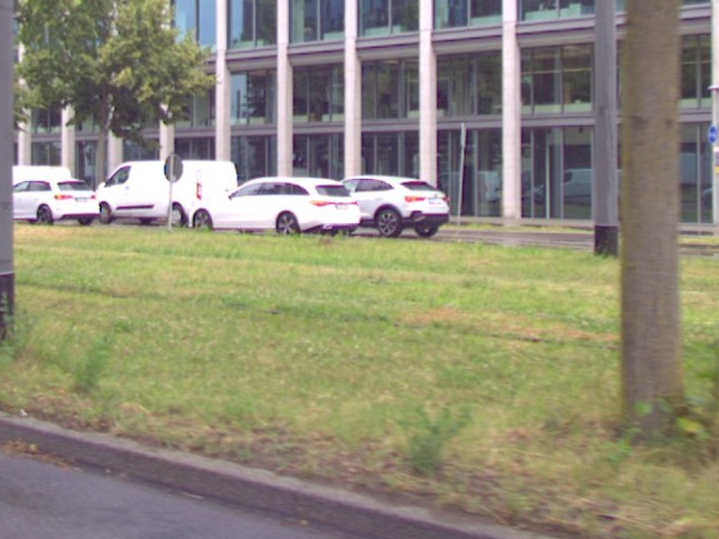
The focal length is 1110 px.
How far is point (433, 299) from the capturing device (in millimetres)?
10838

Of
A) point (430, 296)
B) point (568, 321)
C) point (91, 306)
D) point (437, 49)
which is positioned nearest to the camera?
point (568, 321)

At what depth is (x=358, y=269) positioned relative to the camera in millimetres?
14122

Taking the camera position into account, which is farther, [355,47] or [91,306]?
[355,47]

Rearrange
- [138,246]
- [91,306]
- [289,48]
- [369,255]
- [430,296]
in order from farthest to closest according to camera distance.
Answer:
[289,48] > [138,246] > [369,255] > [430,296] > [91,306]

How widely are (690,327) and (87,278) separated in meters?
6.58

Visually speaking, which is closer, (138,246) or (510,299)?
(510,299)

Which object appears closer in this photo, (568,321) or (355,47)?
(568,321)

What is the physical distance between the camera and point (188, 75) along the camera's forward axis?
39958 mm

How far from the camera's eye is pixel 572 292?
37.4 feet

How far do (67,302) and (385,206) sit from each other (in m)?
18.3

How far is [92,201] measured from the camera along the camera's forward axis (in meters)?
32.5

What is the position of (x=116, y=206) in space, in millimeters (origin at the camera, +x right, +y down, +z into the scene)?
(-7711, -1919, 34373)

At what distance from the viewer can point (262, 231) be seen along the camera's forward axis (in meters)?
22.2

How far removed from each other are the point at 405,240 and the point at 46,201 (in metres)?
16.2

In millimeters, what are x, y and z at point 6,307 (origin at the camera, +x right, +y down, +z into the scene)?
(-3327, 356, 10208)

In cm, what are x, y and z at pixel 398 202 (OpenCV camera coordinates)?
(92, -163, 2800)

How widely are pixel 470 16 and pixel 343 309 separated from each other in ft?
120

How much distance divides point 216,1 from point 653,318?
4477cm

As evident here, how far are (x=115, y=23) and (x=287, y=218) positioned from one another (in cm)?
1700

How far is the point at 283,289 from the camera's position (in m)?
11.4

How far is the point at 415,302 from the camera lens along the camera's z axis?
34.2ft

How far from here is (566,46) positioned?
45.5 meters
